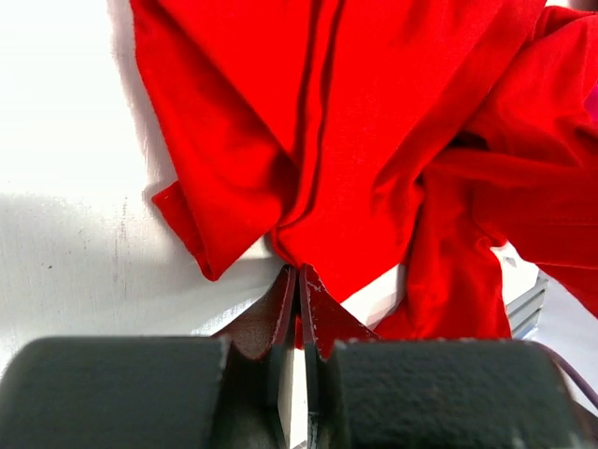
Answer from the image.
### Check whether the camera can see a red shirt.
yes

